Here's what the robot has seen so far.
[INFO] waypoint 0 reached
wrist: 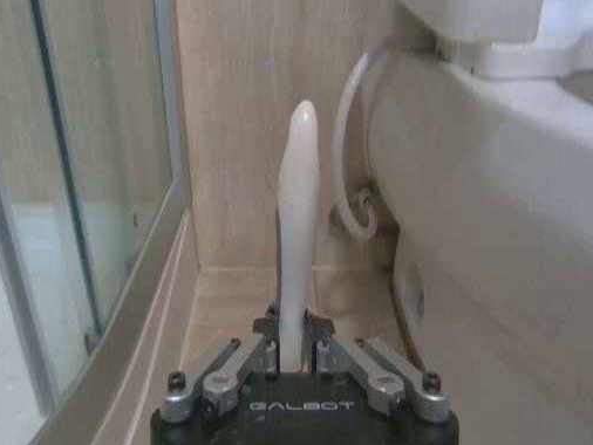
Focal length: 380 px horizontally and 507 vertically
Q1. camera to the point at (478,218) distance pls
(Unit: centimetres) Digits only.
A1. 35.5

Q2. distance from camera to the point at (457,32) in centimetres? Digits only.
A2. 22.8

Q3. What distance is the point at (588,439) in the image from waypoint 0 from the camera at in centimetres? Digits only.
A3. 31.8

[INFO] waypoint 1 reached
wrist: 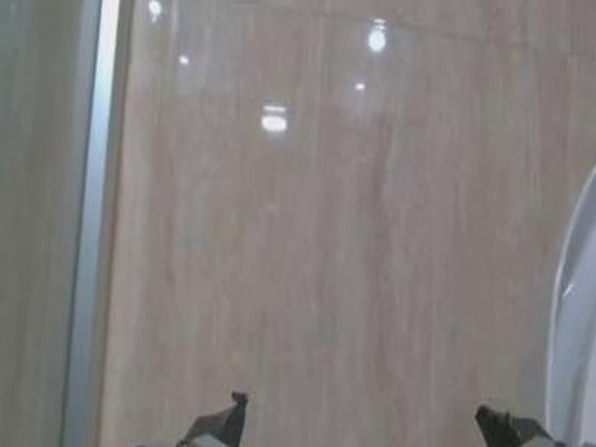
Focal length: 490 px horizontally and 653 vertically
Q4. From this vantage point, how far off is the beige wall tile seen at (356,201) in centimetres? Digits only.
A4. 68.2

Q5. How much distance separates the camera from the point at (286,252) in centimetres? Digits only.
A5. 66.2

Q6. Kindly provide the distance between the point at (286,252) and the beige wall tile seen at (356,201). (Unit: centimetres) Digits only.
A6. 11.3

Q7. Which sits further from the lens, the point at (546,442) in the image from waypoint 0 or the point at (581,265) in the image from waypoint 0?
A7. point at (546,442) in the image from waypoint 0

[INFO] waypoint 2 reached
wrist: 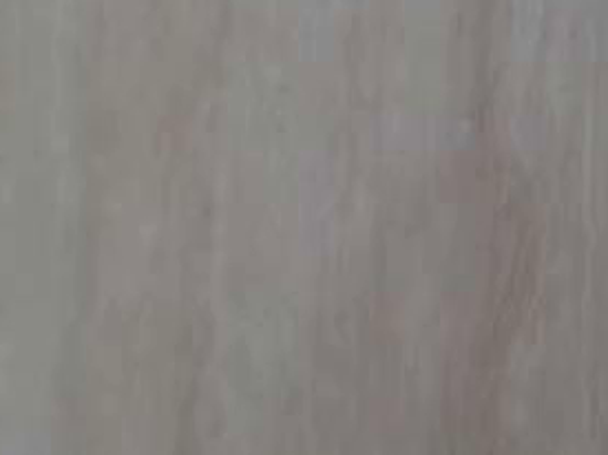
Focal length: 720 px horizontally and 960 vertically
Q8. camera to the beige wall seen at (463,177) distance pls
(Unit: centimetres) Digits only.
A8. 41.3

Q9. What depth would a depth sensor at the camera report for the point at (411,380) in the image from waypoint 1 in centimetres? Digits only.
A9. 63.8

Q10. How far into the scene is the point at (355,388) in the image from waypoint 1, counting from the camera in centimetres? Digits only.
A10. 63.0

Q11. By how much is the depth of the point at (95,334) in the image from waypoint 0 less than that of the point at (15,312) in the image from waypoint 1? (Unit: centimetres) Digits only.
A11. 10.7

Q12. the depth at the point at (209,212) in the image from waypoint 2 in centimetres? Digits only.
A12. 41.1

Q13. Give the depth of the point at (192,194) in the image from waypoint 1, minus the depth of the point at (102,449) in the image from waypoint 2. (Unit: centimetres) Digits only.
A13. 27.4

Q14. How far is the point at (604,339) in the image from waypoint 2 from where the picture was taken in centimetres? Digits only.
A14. 39.9

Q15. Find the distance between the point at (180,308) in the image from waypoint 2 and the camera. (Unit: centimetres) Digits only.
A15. 40.5

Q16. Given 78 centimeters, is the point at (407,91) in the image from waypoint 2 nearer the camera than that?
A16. Yes

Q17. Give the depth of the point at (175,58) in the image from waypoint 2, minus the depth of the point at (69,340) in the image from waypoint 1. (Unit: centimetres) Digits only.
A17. -16.0

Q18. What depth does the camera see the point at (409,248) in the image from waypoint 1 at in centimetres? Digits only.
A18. 67.4

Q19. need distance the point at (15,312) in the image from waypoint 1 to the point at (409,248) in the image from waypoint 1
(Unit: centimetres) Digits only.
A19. 48.5

